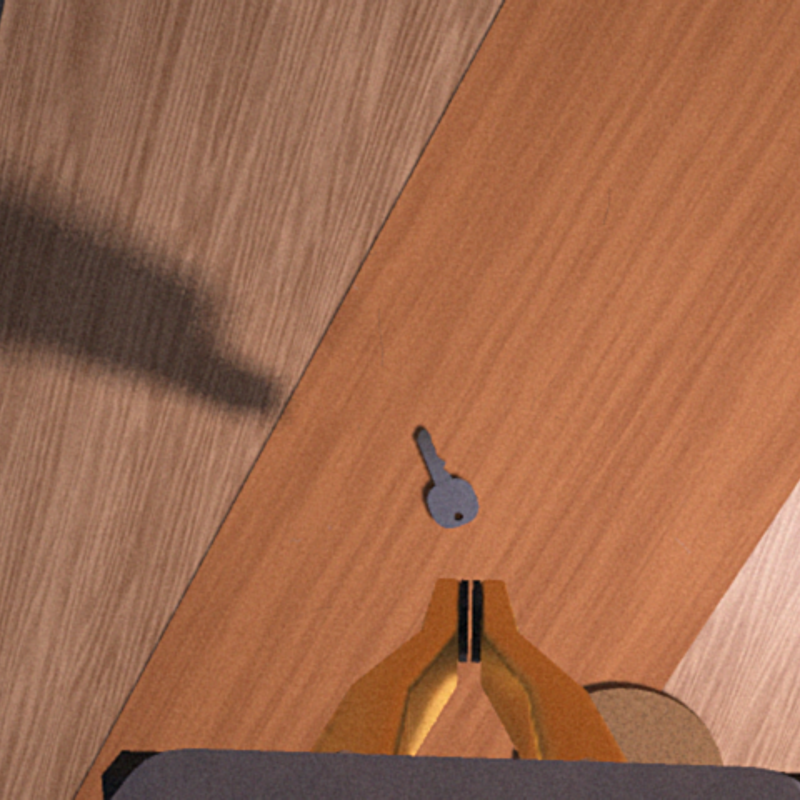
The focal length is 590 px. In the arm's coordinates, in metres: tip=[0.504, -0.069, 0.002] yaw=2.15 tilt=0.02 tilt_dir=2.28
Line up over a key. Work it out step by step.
Key: at (447, 489)
Where the gripper would land: (466, 498)
Error right in the image ~ -0.008 m
Error up in the image ~ 0.004 m
Image right, in the arm's axes = (cos(yaw), sin(yaw)) = (cos(2.15), sin(2.15)) = (-0.547, 0.837)
Image up, in the arm's axes = (-sin(yaw), cos(yaw)) = (-0.837, -0.547)
Move = error right * image right + error up * image up = -0.008 * (-0.547, 0.837) + 0.004 * (-0.837, -0.547) = (0.001, -0.009) m
New position = tip + move = (0.504, -0.069) + (0.001, -0.009) = (0.505, -0.078) m
Distance to move = sqrt(0.001**2 + (-0.009)**2) = 0.009 m
Lined up before the move (within 0.02 m)? 0.009 < 0.02, so yes
